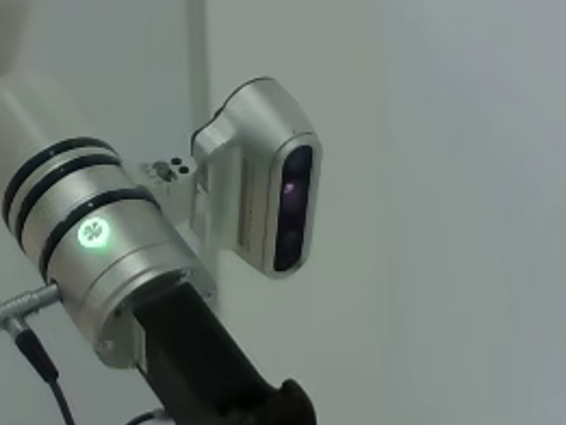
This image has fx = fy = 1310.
Input: What's the range from the camera to pixel 345,131 in mm? Answer in a sentence.
Output: Relative to the camera, pixel 345,131 sits at a depth of 1114 mm.
Input: From the camera, how far is pixel 326,376 in mm? Answer in a sentence.
Output: From the lens, pixel 326,376 is about 1167 mm away.
Input: How far apart are pixel 454,397 and pixel 345,131 in real space, point to point in mm? Answer in a sentence.
Output: Between pixel 454,397 and pixel 345,131, the distance is 269 mm.
